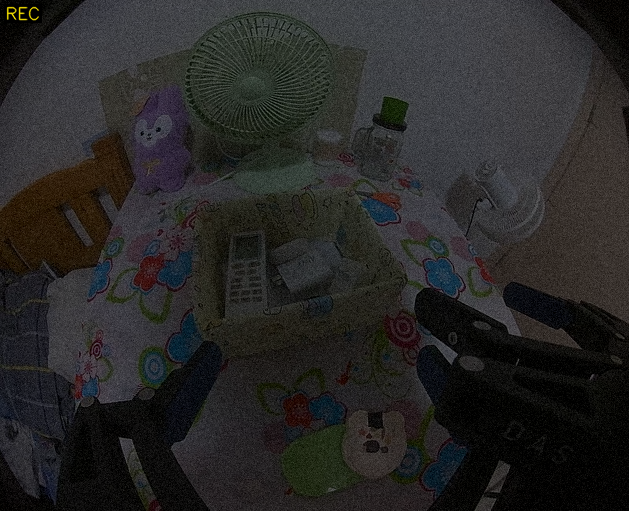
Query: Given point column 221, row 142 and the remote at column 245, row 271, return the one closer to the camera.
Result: remote at column 245, row 271
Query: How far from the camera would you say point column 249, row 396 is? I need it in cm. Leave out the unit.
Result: 23.0
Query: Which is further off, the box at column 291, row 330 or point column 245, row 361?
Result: point column 245, row 361
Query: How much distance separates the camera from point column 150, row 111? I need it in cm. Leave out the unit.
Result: 30.7
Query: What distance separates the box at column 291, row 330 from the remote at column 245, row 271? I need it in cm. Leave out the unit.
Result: 8.5
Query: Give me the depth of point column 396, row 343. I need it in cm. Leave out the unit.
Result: 28.3
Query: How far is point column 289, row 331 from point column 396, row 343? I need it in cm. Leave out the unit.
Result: 14.4
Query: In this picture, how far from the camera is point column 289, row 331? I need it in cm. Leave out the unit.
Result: 21.8
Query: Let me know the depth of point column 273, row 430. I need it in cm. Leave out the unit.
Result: 21.2
